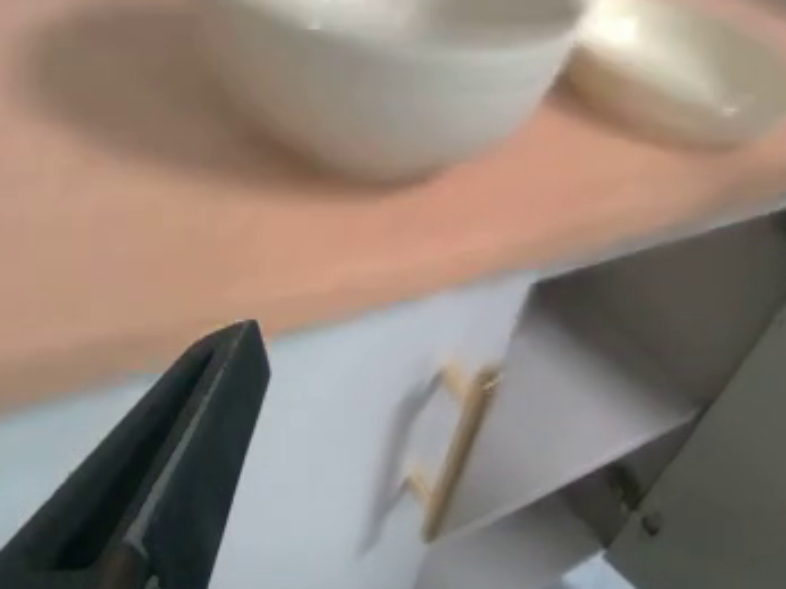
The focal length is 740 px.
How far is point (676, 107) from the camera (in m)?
0.353
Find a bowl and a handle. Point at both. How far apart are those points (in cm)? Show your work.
Bowl: at (386, 57), depth ≈ 21.6 cm
Handle: at (476, 388), depth ≈ 35.3 cm
Difference across the image ≈ 10.3 cm
Depth difference = 35.3 − 21.6 = 13.7 cm
Straight-line distance = √(difference across the image² + depth difference²) = √(10.3² + 13.7²) = 17.1 cm
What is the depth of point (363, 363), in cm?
30.3
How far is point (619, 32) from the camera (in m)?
0.435
